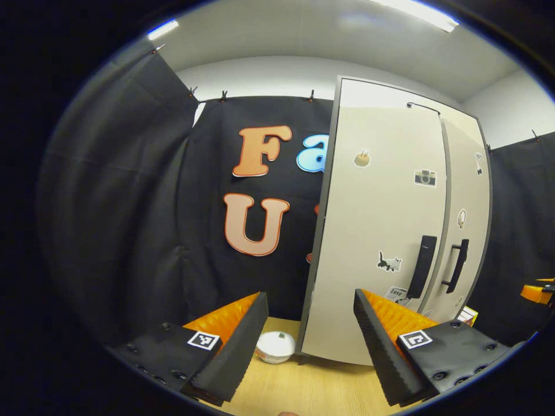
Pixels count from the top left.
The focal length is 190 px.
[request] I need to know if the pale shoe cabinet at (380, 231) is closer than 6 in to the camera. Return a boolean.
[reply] false
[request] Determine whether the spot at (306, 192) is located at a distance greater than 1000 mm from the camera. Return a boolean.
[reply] false
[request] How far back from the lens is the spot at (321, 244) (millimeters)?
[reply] Depth: 391 mm.
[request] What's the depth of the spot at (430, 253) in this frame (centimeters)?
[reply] Estimated at 29.6 cm.
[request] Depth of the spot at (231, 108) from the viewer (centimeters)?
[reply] Estimated at 92.8 cm.
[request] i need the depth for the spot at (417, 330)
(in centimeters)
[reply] 5.7 cm from the camera.
